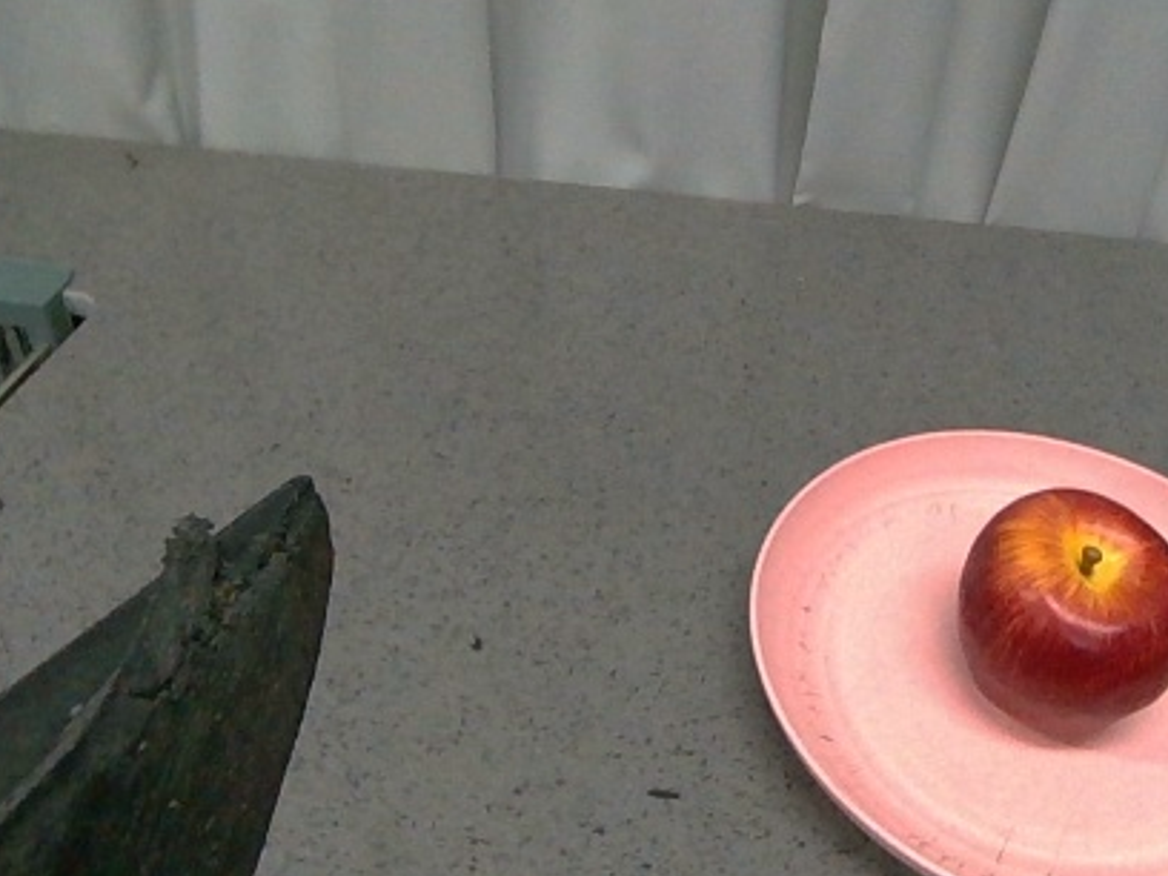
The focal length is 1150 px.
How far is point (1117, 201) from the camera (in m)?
0.728
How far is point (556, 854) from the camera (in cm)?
36.9
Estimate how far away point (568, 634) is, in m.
0.445
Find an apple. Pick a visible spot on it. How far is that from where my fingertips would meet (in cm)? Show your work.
Where the fingertips would meet: at (806, 520), depth ~ 10.2 cm
Apple: at (1077, 611), depth ~ 38.2 cm
Forward = object depth - fingertip depth = 38.2 - 10.2 = 28.0 cm
Right of the fingertips ~ 12.0 cm
Down from the fingertips ~ 8.2 cm
Total distance = sqrt(forward**2 + right**2 + down**2) = sqrt(28.0**2 + 12.0**2 + 8.2**2) = 31.5 cm
